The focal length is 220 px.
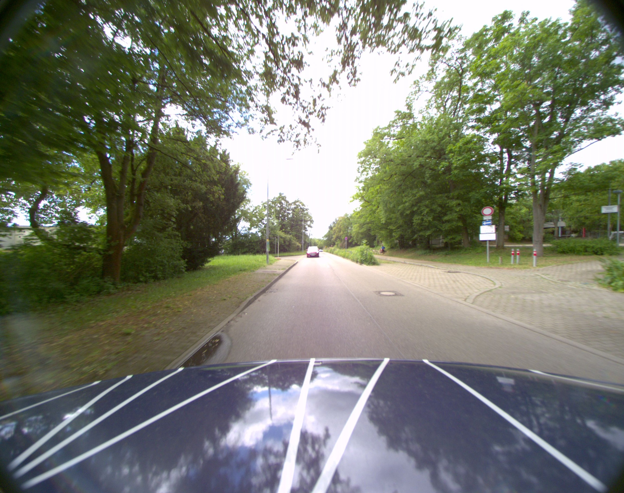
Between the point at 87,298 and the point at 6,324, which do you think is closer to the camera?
the point at 6,324

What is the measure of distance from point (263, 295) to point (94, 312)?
4.23m

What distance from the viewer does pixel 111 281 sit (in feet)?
22.6

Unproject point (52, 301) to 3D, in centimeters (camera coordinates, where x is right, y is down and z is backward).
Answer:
(-652, 131, -549)

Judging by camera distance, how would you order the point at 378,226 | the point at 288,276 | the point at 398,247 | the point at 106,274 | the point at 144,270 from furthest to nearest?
the point at 398,247 > the point at 378,226 > the point at 288,276 > the point at 144,270 > the point at 106,274

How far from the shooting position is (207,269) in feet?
47.3

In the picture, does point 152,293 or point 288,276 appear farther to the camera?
point 288,276

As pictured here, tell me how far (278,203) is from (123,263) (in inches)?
1762

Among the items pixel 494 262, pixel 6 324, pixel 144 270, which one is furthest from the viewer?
pixel 494 262

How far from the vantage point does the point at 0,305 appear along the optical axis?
15.0 ft

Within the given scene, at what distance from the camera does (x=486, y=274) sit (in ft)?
38.5

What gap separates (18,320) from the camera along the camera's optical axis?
4.60 meters

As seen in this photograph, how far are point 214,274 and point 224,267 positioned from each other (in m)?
3.08

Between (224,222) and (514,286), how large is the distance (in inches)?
545

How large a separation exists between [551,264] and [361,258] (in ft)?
36.7

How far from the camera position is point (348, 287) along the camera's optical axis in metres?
9.11

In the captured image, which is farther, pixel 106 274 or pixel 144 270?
pixel 144 270

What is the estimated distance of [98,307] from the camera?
17.7ft

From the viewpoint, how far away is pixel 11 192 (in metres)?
2.60

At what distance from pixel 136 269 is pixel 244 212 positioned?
2626 centimetres

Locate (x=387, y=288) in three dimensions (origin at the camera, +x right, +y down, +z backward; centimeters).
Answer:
(296, 159, -870)

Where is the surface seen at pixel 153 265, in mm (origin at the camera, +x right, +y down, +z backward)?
(-6071, 622, -8337)

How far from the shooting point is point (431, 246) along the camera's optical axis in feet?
92.0
